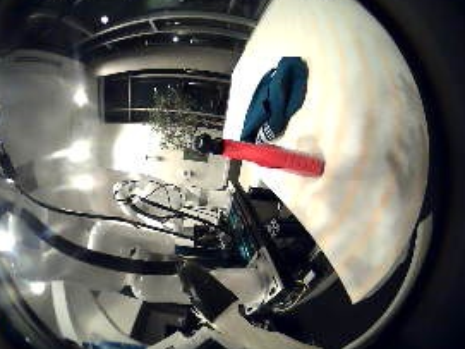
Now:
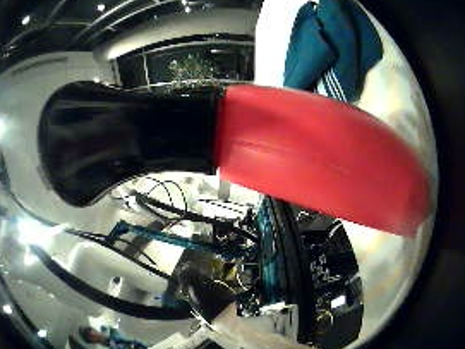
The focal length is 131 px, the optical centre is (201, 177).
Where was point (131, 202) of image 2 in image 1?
[134, 200]
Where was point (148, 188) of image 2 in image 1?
[143, 195]
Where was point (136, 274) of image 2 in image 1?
[155, 241]
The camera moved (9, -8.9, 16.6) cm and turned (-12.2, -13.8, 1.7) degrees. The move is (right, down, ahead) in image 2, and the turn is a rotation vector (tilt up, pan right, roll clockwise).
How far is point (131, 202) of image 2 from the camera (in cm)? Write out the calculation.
Same point in image 1: (134, 200)
Lens distortion: too large to triangulate
Depth by eye ≈ 40.4 cm
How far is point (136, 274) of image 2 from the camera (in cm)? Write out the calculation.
Same point in image 1: (155, 241)
Lens distortion: too large to triangulate
Depth by eye ≈ 20.2 cm
